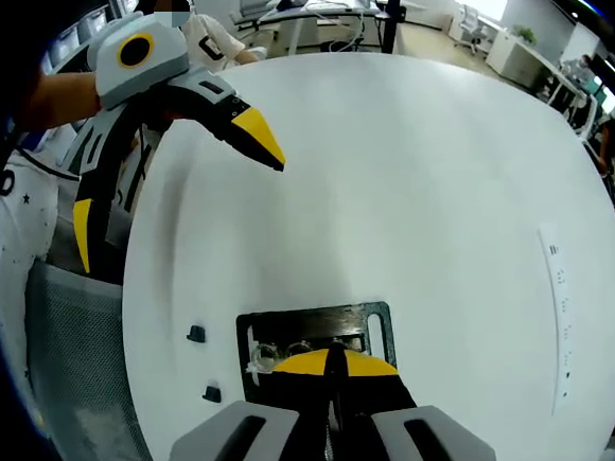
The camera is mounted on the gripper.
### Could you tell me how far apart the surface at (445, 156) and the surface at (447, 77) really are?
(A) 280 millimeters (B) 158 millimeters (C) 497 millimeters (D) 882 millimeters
A

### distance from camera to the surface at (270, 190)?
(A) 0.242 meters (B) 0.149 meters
A

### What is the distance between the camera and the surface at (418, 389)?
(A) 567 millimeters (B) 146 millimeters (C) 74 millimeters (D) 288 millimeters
B

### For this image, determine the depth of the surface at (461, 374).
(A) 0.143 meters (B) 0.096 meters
A

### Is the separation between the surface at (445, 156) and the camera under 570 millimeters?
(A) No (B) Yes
B

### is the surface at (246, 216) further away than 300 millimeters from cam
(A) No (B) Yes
A

